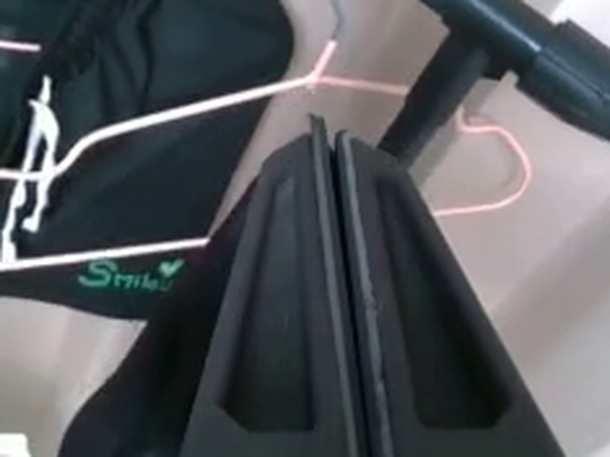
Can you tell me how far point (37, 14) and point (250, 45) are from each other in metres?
0.141

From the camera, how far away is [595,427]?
2.233ft

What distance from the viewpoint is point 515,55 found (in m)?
0.341

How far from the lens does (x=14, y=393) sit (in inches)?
47.30

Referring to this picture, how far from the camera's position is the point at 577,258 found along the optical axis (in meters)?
0.678

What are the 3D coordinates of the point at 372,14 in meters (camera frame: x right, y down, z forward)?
(0.048, -0.155, 0.607)

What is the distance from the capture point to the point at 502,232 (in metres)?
0.684

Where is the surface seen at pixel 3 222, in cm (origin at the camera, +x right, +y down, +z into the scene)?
(-21.7, -0.5, 59.6)

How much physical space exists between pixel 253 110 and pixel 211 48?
8.1 cm

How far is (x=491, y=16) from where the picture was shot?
33.9 centimetres

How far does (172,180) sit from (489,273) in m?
0.278

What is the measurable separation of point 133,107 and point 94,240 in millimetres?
158

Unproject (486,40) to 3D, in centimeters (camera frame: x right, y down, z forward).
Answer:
(7.3, -7.7, 34.5)

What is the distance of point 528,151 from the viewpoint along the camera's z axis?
2.015ft

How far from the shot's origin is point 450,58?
36.2 cm

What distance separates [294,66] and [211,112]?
0.275 feet

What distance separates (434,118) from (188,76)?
23.3 cm

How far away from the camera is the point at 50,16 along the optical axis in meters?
0.519

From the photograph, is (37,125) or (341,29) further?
(341,29)
